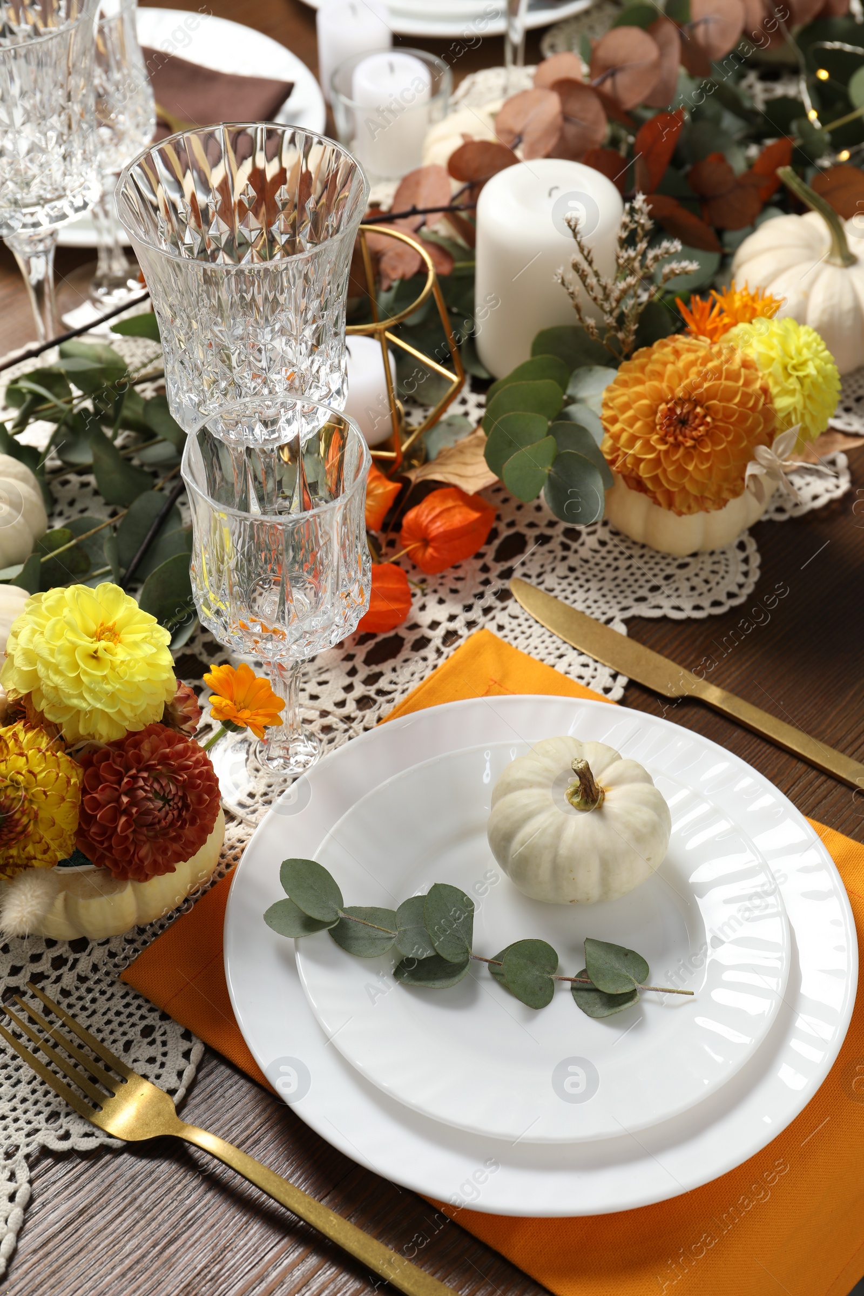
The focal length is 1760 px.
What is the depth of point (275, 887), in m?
0.700
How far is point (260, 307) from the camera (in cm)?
70.7
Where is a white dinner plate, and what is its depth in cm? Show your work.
Location: (517, 1040)
Edges: (296, 943), (777, 1001)
Size in pixels = sqrt((777 - 296)^2 + (1001 - 943)^2) = 484 px
Actual size ≈ 18.5 cm
Depth = focal length * actual size / size in pixels = 1760 * 18.5 / 484 = 67.3 cm
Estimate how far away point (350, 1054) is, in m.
0.646
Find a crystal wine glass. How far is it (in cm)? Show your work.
Location: (278, 562)
Edges: (248, 811), (290, 399)
Size in pixels = sqrt((290 - 248)^2 + (811 - 399)^2) = 414 px
Actual size ≈ 17.1 cm
Depth = focal length * actual size / size in pixels = 1760 * 17.1 / 414 = 72.7 cm
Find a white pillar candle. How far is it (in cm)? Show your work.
Location: (537, 251)
Edges: (487, 368), (573, 163)
Size in pixels = sqrt((573 - 487)^2 + (368 - 163)^2) = 222 px
Actual size ≈ 11.4 cm
Depth = focal length * actual size / size in pixels = 1760 * 11.4 / 222 = 90.4 cm
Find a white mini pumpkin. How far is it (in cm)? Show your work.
Location: (576, 823)
Edges: (492, 808), (667, 839)
Size in pixels = sqrt((667 - 492)^2 + (839 - 808)^2) = 178 px
Actual size ≈ 7.0 cm
Depth = focal length * actual size / size in pixels = 1760 * 7.0 / 178 = 69.2 cm
